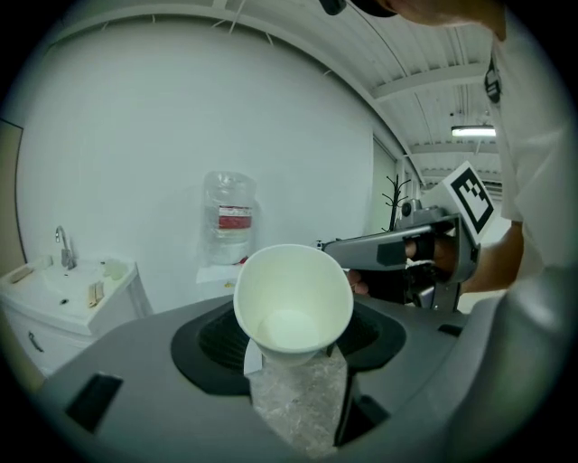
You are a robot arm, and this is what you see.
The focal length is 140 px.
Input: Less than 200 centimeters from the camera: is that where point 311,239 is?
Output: Yes.
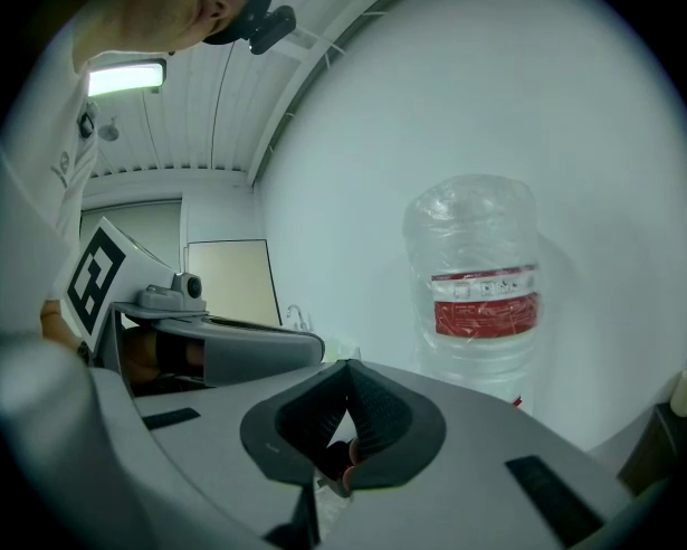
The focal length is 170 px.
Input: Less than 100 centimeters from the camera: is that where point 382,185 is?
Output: Yes.
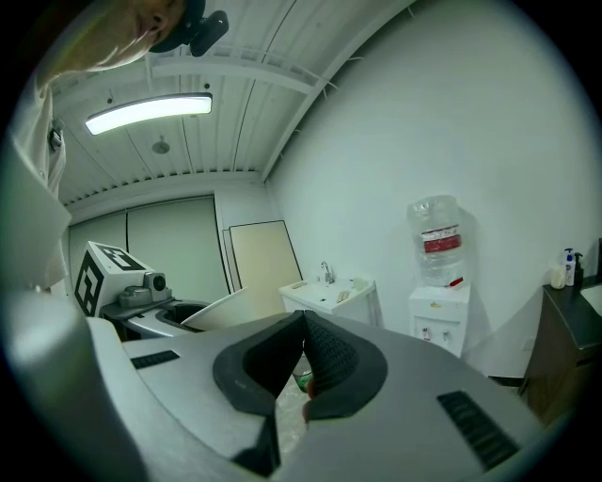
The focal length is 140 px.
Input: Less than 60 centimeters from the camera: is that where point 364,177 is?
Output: No.
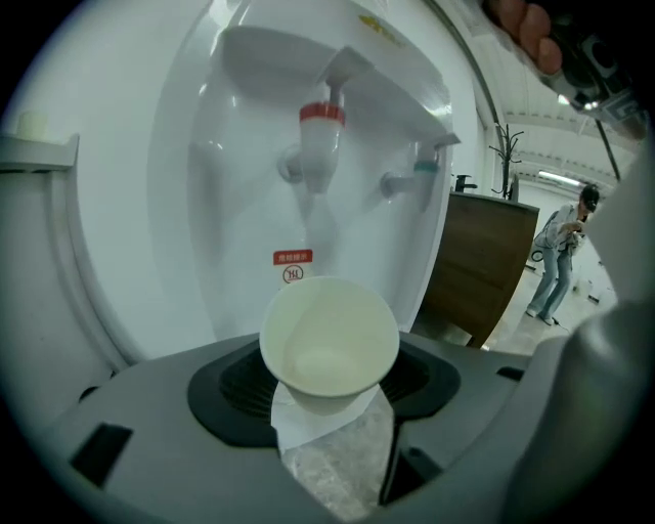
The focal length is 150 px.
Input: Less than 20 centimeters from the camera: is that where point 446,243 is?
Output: No.
